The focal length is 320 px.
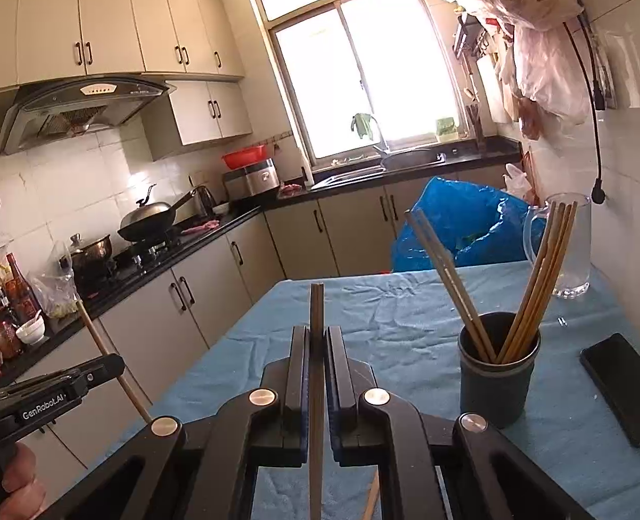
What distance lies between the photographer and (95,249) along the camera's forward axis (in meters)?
1.01

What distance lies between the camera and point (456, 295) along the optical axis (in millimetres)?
275

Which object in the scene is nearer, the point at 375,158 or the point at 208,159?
the point at 375,158

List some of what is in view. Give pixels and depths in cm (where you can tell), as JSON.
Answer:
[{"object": "cloth", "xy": [394, 308], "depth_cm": 52.7}, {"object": "phone", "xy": [629, 387]}, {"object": "pitcher", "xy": [573, 249], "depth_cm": 35.6}, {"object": "cup", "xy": [495, 384], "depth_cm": 22.6}]

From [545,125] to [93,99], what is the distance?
1.68 meters

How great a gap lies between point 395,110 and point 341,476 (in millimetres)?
2080

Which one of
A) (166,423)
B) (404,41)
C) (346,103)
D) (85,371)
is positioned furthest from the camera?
(346,103)

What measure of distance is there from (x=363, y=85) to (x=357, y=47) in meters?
0.29

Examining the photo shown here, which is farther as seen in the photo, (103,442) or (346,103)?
(346,103)

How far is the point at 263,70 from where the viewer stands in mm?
1960

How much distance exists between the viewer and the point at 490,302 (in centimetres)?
45.0

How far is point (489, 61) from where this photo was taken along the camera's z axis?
1119 millimetres

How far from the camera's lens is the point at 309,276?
1.90 meters

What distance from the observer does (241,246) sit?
1.60 meters

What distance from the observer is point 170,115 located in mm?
1512

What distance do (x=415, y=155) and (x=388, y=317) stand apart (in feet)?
4.20

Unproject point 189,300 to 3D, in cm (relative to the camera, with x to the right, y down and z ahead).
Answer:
(-55.4, 17.6, 124.5)

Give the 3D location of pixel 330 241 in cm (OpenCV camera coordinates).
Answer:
(5.8, -10.1, 173.5)
